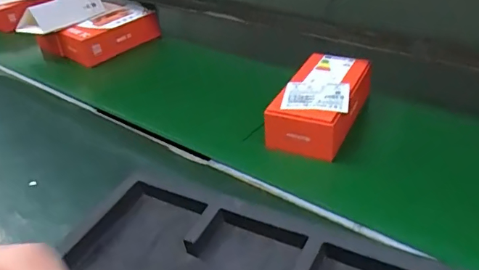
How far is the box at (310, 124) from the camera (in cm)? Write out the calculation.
Edges: (317, 52), (317, 158)
True size ≈ 14.6 cm
Apparent size = 158 - 52 = 106 px
Focal length ≈ 460 px
Depth = focal length × true size / apparent size = 460 × 14.6 / 106 = 63.4 cm
